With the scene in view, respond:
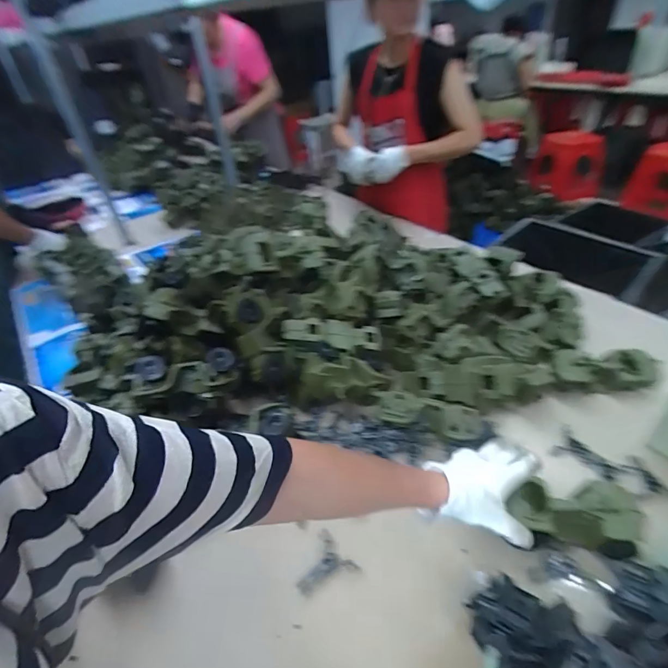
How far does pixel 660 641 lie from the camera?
16.49 inches

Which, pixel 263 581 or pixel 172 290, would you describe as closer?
pixel 263 581

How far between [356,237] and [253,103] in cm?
158.1

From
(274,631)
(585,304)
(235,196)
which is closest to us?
(274,631)

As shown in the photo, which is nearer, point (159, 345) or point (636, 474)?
point (636, 474)

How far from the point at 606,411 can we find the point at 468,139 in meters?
0.963

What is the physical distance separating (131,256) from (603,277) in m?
1.488

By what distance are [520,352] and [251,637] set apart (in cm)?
63.0

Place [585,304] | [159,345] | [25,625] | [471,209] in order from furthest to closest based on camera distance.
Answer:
[471,209] → [585,304] → [159,345] → [25,625]

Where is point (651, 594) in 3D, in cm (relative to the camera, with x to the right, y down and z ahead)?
(35.8, 29.4, 45.7)

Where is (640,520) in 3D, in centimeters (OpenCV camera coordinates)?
(38.6, 23.4, 51.0)

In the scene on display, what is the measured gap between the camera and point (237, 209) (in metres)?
1.460

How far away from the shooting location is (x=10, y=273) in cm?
124.1

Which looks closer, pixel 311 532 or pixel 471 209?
pixel 311 532

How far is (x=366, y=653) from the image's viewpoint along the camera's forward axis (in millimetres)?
489

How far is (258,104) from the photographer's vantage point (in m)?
2.093

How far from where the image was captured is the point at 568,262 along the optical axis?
1.267 metres

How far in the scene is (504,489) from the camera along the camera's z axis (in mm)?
497

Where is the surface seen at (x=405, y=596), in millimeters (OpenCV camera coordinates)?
(93, 339, 524)

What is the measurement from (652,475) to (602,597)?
225mm

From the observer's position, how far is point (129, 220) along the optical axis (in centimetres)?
153.3

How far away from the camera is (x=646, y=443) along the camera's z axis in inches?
25.48

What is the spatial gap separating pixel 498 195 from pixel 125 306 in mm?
2390
